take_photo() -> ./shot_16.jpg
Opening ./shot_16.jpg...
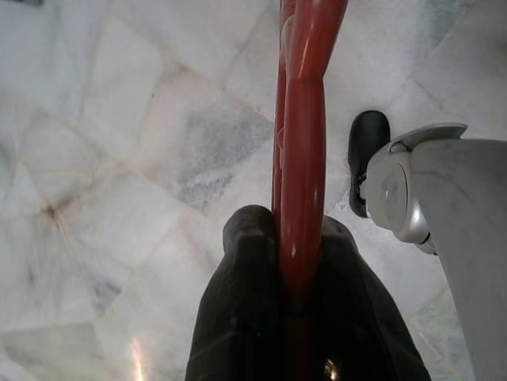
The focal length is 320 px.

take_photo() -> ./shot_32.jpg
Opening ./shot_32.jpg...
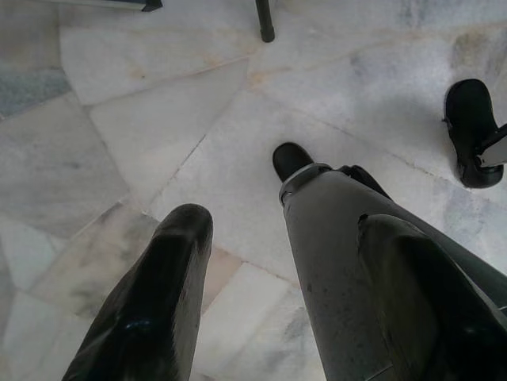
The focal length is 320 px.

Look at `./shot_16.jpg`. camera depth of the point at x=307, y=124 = 6 cm
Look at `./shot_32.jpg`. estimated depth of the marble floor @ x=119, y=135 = 64 cm
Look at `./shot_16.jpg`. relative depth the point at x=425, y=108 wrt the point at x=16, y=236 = -27 cm
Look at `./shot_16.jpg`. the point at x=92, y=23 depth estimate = 64 cm
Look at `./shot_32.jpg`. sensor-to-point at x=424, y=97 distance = 59 cm
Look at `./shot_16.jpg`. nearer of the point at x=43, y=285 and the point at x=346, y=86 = the point at x=346, y=86
